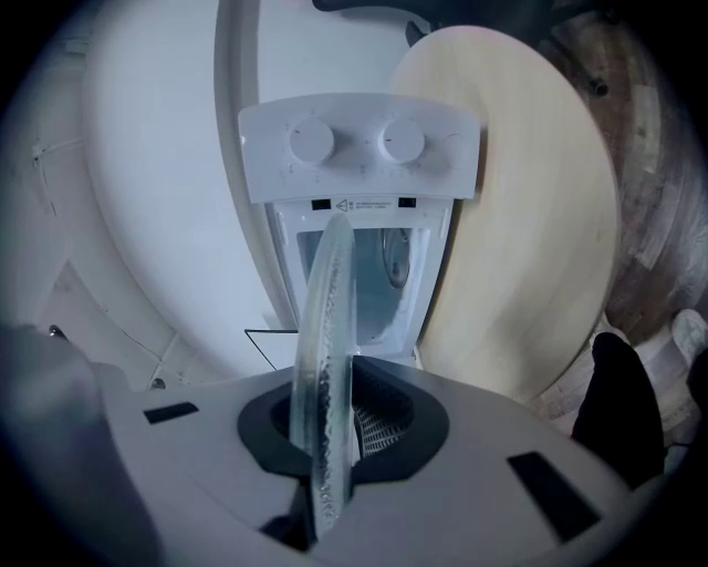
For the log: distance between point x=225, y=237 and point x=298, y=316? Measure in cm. 89.4 cm
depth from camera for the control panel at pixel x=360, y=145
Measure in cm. 12.4 cm
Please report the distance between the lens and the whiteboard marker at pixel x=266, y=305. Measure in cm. Not in the image
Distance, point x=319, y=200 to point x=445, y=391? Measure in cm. 20.0 cm
